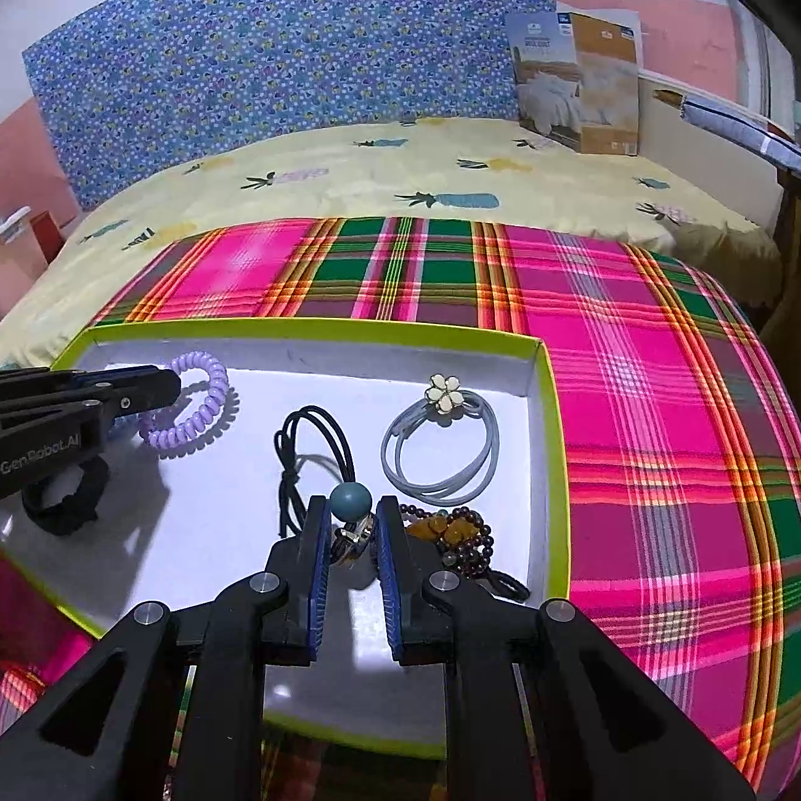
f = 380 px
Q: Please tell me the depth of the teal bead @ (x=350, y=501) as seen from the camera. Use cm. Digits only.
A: 11.0
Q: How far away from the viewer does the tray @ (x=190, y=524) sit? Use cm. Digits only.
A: 14.6
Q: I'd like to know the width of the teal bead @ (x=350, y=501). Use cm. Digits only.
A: 1.3
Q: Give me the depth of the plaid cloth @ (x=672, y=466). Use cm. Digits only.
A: 12.9
